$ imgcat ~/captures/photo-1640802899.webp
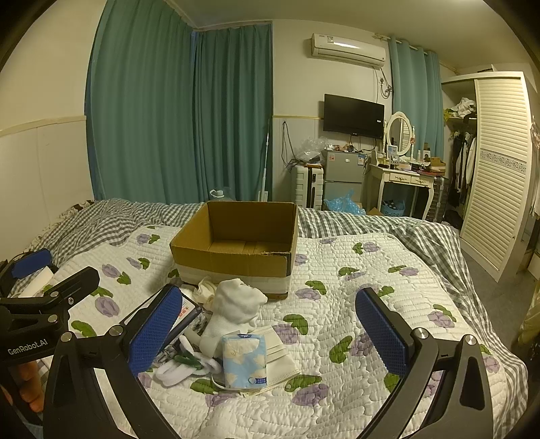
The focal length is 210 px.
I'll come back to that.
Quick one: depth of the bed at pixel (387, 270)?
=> Around 1.2 ft.
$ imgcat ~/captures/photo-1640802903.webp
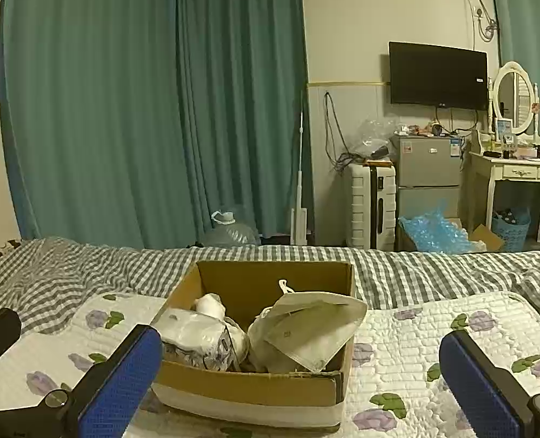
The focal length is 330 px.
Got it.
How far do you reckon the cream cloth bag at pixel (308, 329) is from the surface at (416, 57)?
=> Just about 7.1 ft.
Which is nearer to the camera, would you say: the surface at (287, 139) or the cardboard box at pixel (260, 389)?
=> Closer: the cardboard box at pixel (260, 389)
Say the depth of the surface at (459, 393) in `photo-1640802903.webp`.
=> That's 0.3 ft.
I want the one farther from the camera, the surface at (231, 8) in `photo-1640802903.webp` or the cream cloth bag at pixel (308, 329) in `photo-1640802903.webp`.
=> The more distant is the surface at (231, 8) in `photo-1640802903.webp`.
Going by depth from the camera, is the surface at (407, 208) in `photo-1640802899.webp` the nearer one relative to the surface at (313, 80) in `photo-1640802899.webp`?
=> no
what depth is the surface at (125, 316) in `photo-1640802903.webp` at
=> Maybe 1.7 ft.
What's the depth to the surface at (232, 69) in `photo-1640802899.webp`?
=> I'd say 6.2 ft.
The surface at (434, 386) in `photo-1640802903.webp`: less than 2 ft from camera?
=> yes
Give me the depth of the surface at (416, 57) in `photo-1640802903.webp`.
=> Its depth is about 6.1 ft.
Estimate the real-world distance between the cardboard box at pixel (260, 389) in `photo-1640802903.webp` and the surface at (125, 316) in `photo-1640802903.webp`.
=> 1.1 ft
